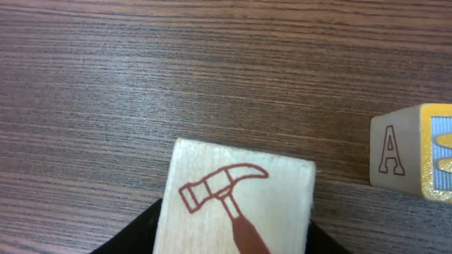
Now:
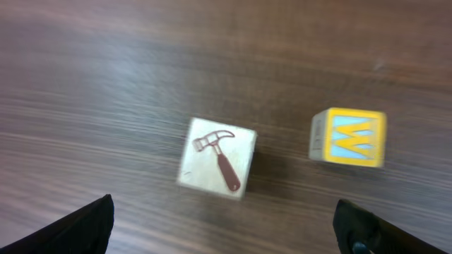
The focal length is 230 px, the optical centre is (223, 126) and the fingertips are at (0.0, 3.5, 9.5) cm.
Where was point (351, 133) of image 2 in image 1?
out of view
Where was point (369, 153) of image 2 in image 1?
out of view
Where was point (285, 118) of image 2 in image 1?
[327, 123]
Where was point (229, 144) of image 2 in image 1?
[256, 193]
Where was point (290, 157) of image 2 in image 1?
[339, 184]
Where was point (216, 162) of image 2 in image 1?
[230, 236]
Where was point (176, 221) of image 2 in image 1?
out of view
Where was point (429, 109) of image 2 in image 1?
out of view
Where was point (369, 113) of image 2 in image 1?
out of view
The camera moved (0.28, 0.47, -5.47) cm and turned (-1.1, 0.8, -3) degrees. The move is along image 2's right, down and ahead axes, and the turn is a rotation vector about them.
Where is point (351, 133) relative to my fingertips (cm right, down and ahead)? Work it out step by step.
In image 1: out of view, so can't triangulate
Estimated depth ≈ 12.5 cm
Right of the camera = (x - centre x) * depth / focal length = (351 - 223) * 12.5 / 230 = 7.0 cm
Down from the camera = (y - centre y) * depth / focal length = (133 - 126) * 12.5 / 230 = 0.4 cm
Offset = (right, down, depth) - fingertips = (7.0, 0.4, 12.5) - (0.0, 3.5, 9.5) = (7.0, -3.1, 3.0) cm
Between the fingers? no
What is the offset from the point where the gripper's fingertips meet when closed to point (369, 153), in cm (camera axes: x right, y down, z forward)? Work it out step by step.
In image 1: out of view, so can't triangulate
Estimated depth ≈ 12.3 cm
Right of the camera = (x - centre x) * depth / focal length = (369 - 223) * 12.3 / 230 = 7.8 cm
Down from the camera = (y - centre y) * depth / focal length = (153 - 126) * 12.3 / 230 = 1.4 cm
Offset = (right, down, depth) - fingertips = (7.8, 1.4, 12.3) - (0.0, 3.5, 9.5) = (7.8, -2.1, 2.8) cm
Between the fingers? no
